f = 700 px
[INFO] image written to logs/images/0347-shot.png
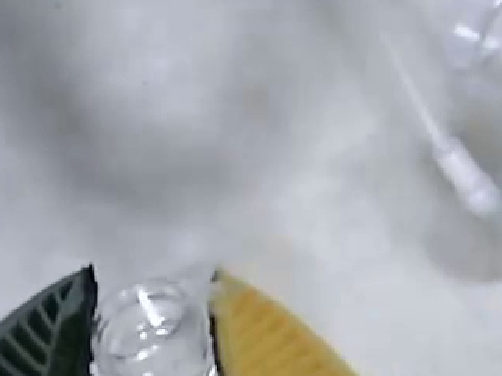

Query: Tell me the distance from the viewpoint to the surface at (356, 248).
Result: 14.3 cm.
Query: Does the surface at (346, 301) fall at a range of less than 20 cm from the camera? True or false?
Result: True.
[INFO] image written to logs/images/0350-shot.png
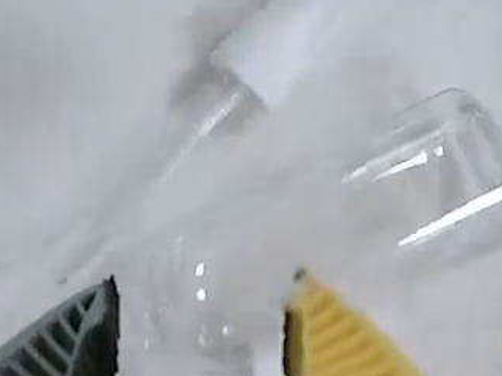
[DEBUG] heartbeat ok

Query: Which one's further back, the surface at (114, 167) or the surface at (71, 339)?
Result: The surface at (114, 167).
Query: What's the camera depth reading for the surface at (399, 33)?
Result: 20.2 cm.
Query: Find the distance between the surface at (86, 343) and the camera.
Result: 11.3 cm.
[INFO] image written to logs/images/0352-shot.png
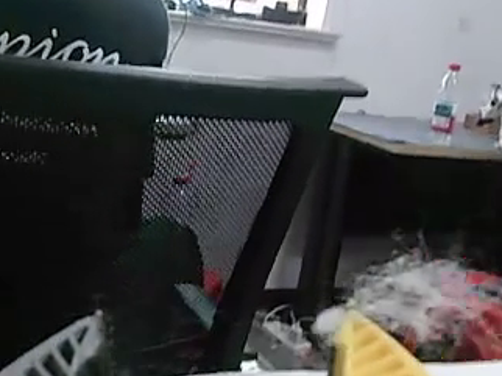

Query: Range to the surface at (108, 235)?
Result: 52.9 cm.
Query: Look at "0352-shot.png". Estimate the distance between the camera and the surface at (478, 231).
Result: 255.6 cm.
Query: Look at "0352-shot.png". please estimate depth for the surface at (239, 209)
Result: 57.9 cm.
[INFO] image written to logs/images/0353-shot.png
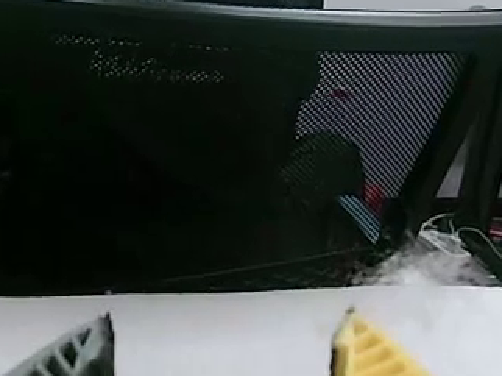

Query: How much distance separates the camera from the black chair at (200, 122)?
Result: 55.1 cm.
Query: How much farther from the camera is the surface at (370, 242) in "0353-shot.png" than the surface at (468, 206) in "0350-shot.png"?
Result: 51.3 cm.
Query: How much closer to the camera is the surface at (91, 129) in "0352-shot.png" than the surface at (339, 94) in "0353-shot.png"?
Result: 10.6 cm.
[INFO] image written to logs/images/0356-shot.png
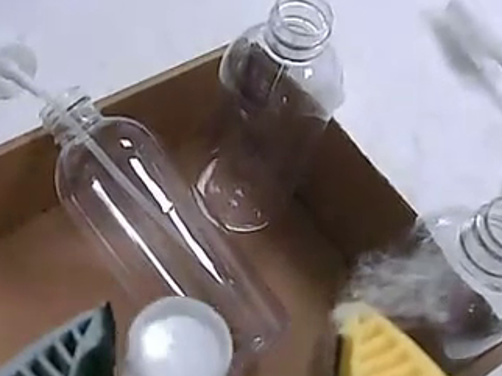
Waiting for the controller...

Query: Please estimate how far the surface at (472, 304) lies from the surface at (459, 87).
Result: 16.6 cm.
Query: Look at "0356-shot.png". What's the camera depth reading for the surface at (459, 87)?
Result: 36.4 cm.
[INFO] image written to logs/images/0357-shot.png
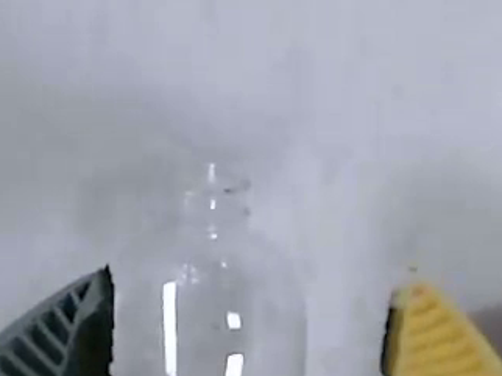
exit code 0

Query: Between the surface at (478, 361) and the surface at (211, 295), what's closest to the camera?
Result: The surface at (478, 361).
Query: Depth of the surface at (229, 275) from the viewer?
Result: 15.0 cm.
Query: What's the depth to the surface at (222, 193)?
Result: 14.7 cm.
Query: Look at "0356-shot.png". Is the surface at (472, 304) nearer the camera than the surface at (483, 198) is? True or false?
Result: True.
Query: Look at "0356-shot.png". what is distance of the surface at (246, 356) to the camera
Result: 27.5 cm.
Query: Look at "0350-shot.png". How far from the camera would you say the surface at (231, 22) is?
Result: 19.8 cm.
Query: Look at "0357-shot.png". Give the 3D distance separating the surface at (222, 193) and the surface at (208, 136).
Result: 1.2 cm.
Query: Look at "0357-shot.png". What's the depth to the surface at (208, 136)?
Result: 14.5 cm.
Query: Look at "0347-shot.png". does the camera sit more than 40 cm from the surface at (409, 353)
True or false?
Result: False.
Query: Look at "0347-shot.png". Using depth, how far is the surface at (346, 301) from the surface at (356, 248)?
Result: 1.4 cm.
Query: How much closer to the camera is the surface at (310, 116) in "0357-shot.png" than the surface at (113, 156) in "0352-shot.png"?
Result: 33.3 cm.
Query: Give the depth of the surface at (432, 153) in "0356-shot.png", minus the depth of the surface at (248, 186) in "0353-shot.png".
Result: -27.4 cm.
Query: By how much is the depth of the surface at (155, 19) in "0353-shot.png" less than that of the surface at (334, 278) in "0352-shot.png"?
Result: 179.1 cm.
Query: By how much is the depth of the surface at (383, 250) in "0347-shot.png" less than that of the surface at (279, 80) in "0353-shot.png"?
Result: 38.9 cm.
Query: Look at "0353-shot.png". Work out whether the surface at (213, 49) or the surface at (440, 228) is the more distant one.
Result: The surface at (440, 228).
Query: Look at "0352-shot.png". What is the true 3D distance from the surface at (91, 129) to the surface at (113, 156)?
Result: 3.2 cm.
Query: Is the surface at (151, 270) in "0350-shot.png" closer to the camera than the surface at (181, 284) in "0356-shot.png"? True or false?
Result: True.
